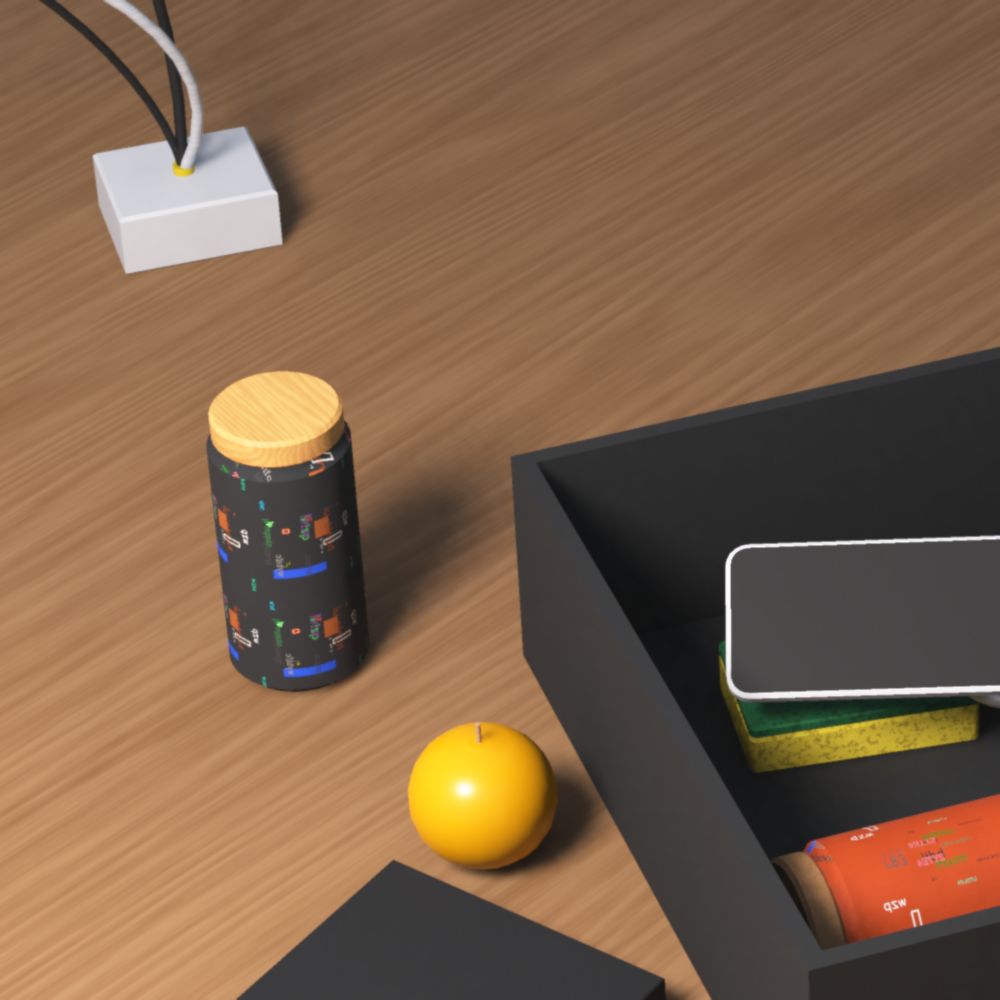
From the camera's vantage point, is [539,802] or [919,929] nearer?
[919,929]

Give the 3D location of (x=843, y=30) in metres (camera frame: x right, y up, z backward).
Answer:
(0.210, 0.287, -2.668)

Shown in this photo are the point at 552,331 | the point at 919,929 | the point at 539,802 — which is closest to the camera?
the point at 919,929

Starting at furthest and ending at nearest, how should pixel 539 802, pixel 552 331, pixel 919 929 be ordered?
pixel 552 331
pixel 539 802
pixel 919 929

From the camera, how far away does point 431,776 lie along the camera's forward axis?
78.88 inches

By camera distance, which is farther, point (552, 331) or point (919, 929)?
point (552, 331)

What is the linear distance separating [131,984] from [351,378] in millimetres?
500

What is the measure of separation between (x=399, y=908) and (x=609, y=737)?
0.132 meters

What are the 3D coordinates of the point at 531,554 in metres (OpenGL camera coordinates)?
(0.015, -0.026, -2.100)

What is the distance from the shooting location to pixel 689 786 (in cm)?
190.4

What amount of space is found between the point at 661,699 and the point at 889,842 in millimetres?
120

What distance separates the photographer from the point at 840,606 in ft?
6.716

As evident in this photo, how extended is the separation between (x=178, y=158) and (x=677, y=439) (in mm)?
493

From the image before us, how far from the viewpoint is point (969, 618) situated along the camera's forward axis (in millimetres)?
2037

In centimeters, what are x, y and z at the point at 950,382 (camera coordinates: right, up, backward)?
(22.2, 5.8, -214.3)

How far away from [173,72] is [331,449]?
44.5cm

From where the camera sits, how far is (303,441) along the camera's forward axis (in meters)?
2.067

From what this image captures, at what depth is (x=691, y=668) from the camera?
84.45 inches

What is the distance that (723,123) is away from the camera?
2584mm

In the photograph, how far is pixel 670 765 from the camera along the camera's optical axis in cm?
192.8

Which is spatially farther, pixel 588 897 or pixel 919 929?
pixel 588 897

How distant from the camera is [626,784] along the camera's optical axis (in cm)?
201.6

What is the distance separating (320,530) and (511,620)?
0.461ft
